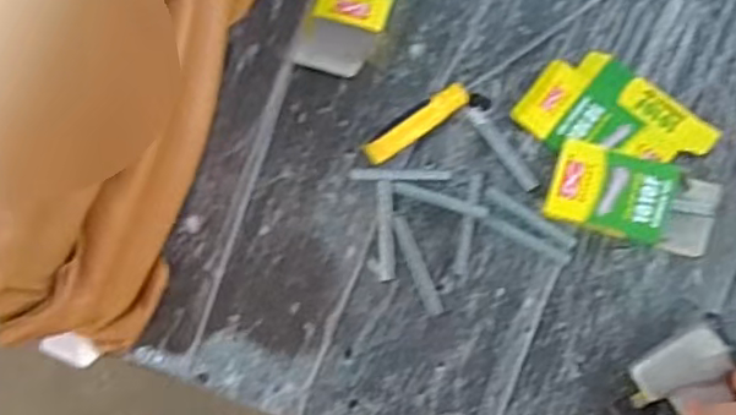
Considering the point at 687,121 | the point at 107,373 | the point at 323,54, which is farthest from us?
the point at 107,373

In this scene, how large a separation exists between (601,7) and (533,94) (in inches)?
4.42

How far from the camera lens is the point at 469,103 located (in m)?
0.788

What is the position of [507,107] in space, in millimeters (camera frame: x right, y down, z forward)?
(141, -101, 782)

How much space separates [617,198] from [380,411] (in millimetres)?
309

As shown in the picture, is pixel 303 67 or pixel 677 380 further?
pixel 303 67

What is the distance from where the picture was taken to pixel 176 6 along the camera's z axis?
763 mm

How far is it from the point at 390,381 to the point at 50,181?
1.196 ft

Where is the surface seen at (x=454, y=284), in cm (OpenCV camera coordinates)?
(8.7, 7.7, 76.0)

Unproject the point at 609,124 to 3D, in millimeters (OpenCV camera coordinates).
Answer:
(237, -81, 755)

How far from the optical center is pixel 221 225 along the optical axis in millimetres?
822

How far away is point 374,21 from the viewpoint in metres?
0.800

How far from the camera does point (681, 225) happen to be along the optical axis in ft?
2.363

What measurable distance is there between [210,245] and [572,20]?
0.438m

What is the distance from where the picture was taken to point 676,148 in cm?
74.0

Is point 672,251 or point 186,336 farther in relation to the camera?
point 186,336

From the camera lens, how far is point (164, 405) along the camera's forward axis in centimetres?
144.4

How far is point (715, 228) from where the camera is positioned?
714 mm

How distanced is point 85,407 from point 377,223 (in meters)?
0.902

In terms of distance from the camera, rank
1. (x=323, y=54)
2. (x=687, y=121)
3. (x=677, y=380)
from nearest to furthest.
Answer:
(x=677, y=380)
(x=687, y=121)
(x=323, y=54)

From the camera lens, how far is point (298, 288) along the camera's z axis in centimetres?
80.1

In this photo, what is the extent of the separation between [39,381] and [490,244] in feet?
3.318
